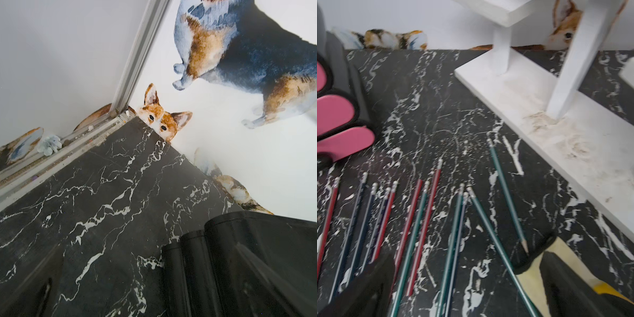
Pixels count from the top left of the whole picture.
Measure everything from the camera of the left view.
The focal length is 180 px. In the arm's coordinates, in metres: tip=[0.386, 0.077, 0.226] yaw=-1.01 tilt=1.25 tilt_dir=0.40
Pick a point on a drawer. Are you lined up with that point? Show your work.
Drawer: at (284, 246)
Going straight down, the gripper lands at: (79, 300)
Gap right in the image ≈ 0.174 m
Gap up in the image ≈ 0.033 m
Image right, in the arm's axes = (cos(yaw), sin(yaw)) = (cos(-1.01), sin(-1.01)) = (0.532, -0.847)
Image up, in the arm's axes = (-sin(yaw), cos(yaw)) = (0.847, 0.532)
Move = gap right * image right + gap up * image up = 0.174 * (0.532, -0.847) + 0.033 * (0.847, 0.532) = (0.121, -0.130) m
Goal = tip + move = (0.386, 0.077) + (0.121, -0.130) = (0.507, -0.053) m
Distance to move = sqrt(0.121^2 + (-0.130)^2) = 0.178 m
Lined up (within 0.02 m)? 0.178 >= 0.02, so no
